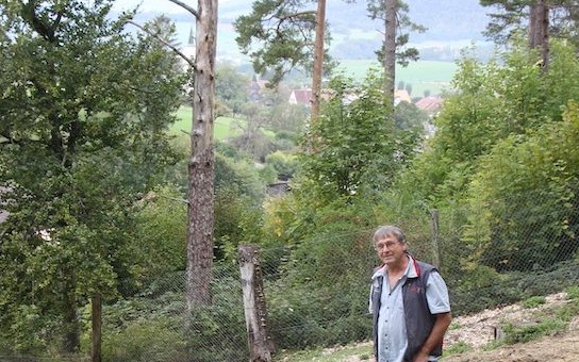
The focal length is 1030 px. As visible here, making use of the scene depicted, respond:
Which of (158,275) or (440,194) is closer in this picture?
(158,275)

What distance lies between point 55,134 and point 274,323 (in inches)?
227

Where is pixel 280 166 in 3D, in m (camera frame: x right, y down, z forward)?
(-0.59, -0.88, 65.16)

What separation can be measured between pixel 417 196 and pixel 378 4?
1322cm

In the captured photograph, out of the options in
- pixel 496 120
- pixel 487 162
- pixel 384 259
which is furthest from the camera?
pixel 496 120

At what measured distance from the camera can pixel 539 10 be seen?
35493 mm

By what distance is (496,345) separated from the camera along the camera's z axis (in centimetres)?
1585

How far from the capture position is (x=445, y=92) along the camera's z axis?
31683mm

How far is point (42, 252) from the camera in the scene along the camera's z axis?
18.9 meters

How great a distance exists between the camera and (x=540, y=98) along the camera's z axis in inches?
1120

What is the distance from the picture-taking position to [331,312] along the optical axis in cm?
1985

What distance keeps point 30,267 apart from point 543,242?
389 inches

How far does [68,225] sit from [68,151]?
201 centimetres

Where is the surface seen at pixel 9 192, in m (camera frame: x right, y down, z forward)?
(-5.49, 0.21, 19.89)

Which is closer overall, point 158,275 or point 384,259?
point 384,259

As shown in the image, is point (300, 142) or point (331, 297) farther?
point (300, 142)

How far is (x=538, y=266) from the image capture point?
20.0 metres

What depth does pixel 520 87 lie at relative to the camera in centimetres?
2836

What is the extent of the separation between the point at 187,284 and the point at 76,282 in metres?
2.58

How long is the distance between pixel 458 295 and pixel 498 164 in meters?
3.81

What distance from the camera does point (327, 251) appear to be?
20830mm

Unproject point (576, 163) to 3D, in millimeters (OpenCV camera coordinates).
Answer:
(5911, -342, 21617)

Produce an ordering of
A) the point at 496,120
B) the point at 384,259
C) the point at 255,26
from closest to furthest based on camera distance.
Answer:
the point at 384,259 → the point at 496,120 → the point at 255,26
